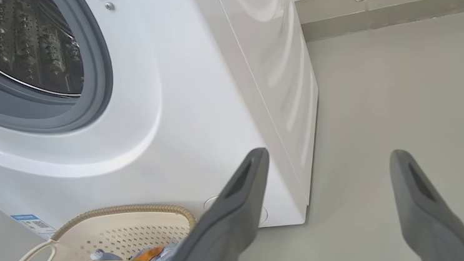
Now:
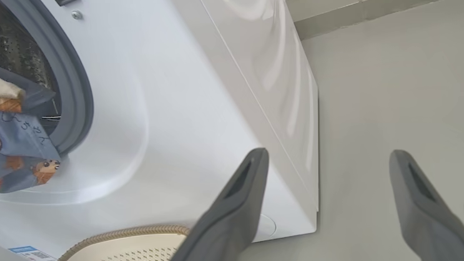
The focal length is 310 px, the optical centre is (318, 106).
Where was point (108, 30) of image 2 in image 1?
[136, 22]
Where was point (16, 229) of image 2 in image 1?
[21, 197]
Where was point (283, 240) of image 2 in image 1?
[274, 229]
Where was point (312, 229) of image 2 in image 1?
[301, 221]
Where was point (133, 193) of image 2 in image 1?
[138, 172]
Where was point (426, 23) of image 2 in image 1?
[427, 37]
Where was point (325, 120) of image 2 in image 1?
[322, 121]
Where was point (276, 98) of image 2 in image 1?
[279, 96]
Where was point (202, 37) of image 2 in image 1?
[219, 35]
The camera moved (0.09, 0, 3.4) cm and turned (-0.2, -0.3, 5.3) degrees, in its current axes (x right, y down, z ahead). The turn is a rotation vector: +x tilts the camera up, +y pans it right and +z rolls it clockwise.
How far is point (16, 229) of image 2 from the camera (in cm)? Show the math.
Match in image 1: (21, 197)
Lens distortion: too large to triangulate
Depth ≈ 48.8 cm
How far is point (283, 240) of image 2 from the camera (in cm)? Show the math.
Match in image 1: (274, 229)
Lens distortion: small
Corrected for the turn = (274, 229) rotated by (0.2, 0.3, -5.3) degrees = (287, 231)
Shift in y = 231 - 240 = -9 px, too small to triangulate
Depth ≈ 52.1 cm
